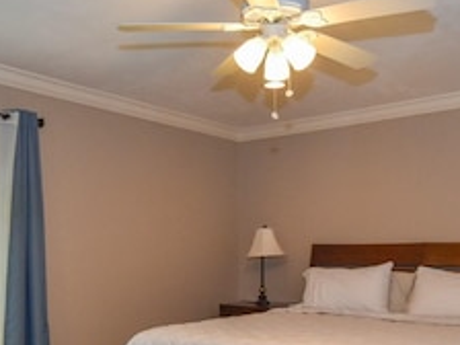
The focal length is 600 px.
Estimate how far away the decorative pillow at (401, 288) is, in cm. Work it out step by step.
Opposite edges: (403, 270), (397, 313)
Actual span: about 32.7 cm
Span in the image = sqrt((403 - 397)^2 + (313 - 270)^2) = 43 px
Distance = focal length * actual span / span in the image = 600 * 32.7 / 43 = 456.3 cm
